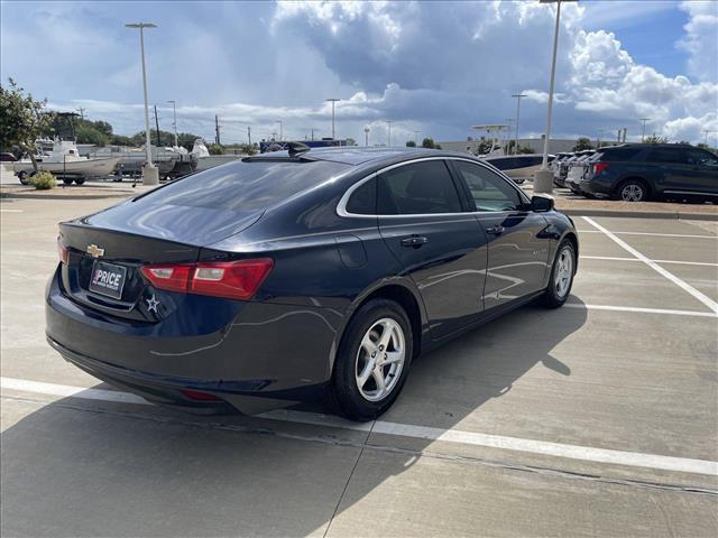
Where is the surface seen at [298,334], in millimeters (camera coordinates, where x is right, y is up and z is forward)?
(-299, -327, 2729)

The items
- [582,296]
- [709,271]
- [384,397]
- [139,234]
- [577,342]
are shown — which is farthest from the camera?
[709,271]

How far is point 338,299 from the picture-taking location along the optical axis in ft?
9.38

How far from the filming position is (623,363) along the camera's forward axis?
4184 millimetres

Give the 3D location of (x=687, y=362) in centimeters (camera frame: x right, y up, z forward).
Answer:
(252, -72, 421)

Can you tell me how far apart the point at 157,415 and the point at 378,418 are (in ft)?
4.57

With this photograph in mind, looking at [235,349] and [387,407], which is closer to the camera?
[235,349]

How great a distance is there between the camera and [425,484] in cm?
271

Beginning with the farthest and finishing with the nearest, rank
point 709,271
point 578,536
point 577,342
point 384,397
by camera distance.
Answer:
point 709,271
point 577,342
point 384,397
point 578,536

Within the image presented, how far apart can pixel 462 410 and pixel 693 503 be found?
1.28 metres

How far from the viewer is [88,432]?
10.7 feet

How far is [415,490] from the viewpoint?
8.72 feet

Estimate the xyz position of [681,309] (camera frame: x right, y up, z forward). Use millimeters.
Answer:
(3268, -415, 5555)

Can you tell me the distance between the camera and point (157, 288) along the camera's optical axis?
8.63ft

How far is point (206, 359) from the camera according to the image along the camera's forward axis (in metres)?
2.55

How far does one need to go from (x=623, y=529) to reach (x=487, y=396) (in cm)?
131

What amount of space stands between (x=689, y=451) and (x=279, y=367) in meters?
2.28

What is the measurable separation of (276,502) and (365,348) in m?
0.97

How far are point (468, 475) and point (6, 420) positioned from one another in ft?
9.20

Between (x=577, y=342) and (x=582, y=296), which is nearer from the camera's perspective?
(x=577, y=342)

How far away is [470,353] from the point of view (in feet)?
14.3

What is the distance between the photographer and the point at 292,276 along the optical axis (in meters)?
2.69

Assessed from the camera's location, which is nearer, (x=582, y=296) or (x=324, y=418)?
(x=324, y=418)
